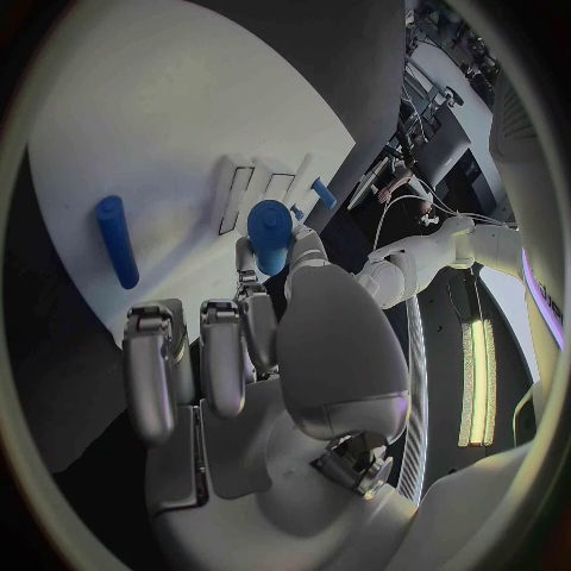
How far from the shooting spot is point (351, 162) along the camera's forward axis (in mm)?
323

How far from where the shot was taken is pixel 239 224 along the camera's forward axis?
0.14 m

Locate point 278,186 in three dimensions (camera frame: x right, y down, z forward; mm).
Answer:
(-2, -73, 137)

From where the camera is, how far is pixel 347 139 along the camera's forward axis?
0.21 meters

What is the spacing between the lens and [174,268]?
5.05 inches

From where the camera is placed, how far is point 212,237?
0.479 ft

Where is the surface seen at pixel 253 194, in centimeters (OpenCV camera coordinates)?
(-2.3, -6.1, 12.5)

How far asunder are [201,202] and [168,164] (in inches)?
1.60

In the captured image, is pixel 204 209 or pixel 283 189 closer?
pixel 204 209

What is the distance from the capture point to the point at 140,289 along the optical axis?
0.345ft

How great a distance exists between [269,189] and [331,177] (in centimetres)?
21.5

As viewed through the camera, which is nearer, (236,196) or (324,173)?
(236,196)

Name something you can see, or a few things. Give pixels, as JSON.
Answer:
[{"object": "board", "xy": [143, 107]}]

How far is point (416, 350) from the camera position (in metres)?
1.92

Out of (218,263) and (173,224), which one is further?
(218,263)

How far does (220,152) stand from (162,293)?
0.12 metres

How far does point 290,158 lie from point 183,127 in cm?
11.8

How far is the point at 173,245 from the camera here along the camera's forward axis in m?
0.11
